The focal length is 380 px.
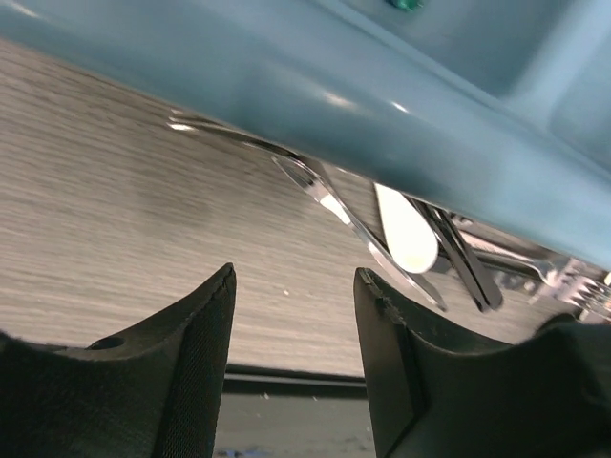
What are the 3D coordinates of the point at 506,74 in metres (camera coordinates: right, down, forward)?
(0.059, -0.046, 0.110)

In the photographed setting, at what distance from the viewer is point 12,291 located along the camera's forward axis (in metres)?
0.16

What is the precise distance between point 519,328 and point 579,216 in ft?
0.79

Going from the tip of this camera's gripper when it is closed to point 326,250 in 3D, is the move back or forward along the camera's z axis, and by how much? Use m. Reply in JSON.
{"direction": "forward", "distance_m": 0.042}

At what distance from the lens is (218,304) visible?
4.64 inches

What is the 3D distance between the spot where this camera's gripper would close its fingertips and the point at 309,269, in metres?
0.05

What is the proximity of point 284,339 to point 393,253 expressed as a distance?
0.268ft

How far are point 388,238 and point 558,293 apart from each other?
6.76 inches

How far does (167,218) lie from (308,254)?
0.07 metres

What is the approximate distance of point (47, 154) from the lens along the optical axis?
132 mm

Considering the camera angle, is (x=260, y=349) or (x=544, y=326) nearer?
(x=260, y=349)

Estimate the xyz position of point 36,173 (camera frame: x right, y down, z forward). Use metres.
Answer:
(-0.098, -0.021, 0.134)

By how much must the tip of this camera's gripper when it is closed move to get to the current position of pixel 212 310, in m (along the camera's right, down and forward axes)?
(-0.024, 0.005, -0.040)

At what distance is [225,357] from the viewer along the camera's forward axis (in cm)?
12.9

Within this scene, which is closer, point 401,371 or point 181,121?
point 401,371

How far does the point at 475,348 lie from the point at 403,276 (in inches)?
5.71

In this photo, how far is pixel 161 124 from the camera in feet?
0.45

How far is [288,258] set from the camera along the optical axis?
18.7cm

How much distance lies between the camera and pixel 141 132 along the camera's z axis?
0.449 feet

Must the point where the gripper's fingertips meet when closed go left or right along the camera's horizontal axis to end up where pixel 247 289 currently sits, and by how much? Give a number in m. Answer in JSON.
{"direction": "left", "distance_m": 0.026}

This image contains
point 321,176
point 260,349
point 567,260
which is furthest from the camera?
point 567,260

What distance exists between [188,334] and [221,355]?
0.04 m

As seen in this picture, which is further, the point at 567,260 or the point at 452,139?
the point at 567,260

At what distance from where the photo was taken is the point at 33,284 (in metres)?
0.16

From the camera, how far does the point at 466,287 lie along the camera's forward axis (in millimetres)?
223

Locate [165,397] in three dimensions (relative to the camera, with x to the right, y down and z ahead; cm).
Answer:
(-2.7, 3.2, 7.1)

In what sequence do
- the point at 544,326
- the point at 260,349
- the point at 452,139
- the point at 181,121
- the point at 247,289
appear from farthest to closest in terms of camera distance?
1. the point at 544,326
2. the point at 260,349
3. the point at 247,289
4. the point at 181,121
5. the point at 452,139
